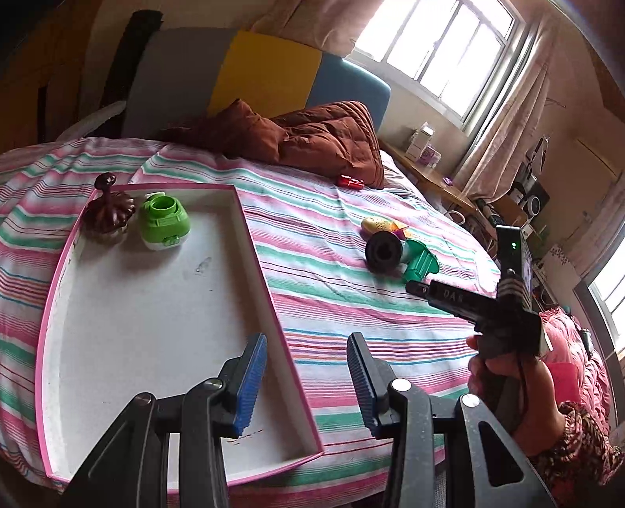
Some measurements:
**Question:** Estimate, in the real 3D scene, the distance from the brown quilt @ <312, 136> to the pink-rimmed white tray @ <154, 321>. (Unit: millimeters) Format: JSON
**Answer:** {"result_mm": 467}

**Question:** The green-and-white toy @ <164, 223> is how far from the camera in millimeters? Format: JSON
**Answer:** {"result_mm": 191}

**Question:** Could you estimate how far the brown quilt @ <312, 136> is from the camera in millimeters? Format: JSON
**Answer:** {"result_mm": 484}

